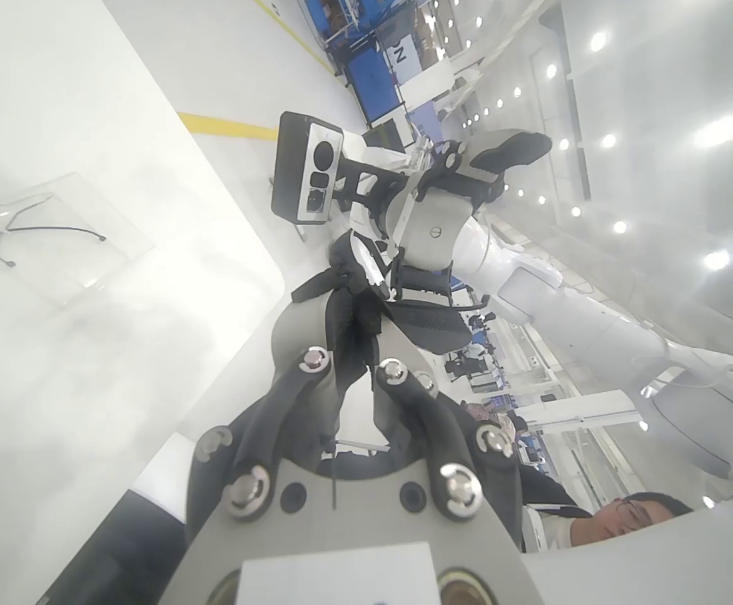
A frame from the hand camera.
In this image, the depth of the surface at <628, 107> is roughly 367 centimetres.
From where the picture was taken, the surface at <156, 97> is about 43 centimetres away.
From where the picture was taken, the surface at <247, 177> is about 172 centimetres away.
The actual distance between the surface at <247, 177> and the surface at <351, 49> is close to 460 centimetres.
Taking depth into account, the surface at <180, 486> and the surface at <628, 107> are 570 centimetres apart.
